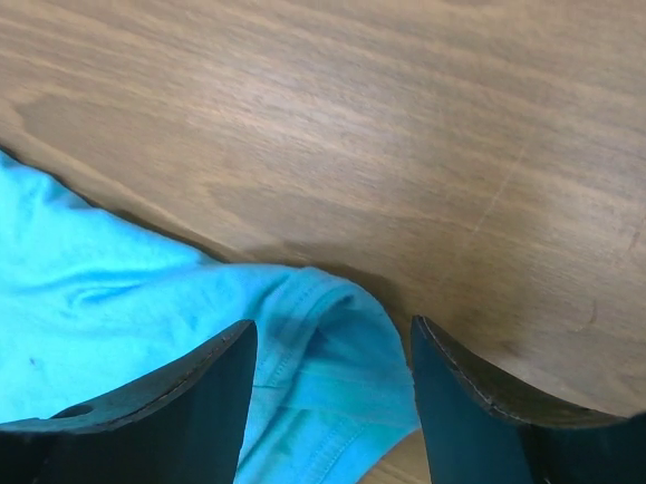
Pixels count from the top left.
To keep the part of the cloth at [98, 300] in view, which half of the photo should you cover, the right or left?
right
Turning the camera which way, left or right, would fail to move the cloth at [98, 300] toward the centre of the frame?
right
